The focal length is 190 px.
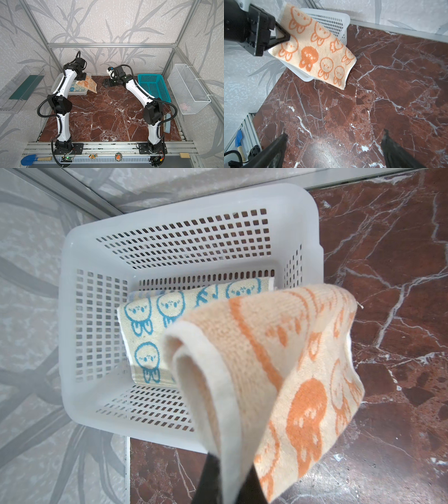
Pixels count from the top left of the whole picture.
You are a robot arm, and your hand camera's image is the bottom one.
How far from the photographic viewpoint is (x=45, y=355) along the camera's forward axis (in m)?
0.31

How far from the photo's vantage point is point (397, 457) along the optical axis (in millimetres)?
242

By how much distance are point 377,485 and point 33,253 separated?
0.58 m

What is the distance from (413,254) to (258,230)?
20.1 cm

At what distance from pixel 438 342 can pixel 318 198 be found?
0.24m

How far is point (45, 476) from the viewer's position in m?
0.32

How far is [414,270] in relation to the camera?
9.15 inches

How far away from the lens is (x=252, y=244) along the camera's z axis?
257mm

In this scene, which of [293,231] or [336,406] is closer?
[336,406]

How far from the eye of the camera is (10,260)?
0.892 feet

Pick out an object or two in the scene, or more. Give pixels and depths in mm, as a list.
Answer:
- white plastic basket [91, 237]: 280 mm
- blue-bunny towel [149, 319]: 299 mm

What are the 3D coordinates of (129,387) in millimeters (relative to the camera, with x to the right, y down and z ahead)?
(-171, 86, 348)

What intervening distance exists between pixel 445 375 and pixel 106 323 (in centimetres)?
49.5

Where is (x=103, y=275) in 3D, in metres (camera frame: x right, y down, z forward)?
(-0.203, -0.096, 0.326)

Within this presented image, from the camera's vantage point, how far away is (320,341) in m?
0.14

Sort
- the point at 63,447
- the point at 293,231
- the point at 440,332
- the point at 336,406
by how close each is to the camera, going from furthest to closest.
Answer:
the point at 63,447 > the point at 440,332 > the point at 293,231 > the point at 336,406

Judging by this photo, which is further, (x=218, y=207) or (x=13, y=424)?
(x=13, y=424)

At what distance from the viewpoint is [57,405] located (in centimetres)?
33.0
